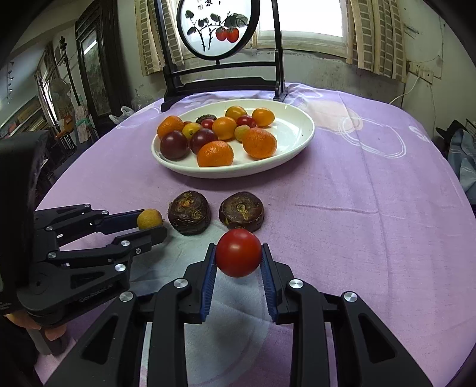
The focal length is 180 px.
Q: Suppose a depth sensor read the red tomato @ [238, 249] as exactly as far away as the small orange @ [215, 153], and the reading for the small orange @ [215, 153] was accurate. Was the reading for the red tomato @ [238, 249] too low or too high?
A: Too high.
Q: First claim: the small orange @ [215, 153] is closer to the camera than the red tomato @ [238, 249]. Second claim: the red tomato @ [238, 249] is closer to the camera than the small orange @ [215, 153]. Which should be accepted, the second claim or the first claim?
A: The second claim.
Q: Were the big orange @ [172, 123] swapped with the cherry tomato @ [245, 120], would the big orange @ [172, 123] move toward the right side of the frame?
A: Yes.
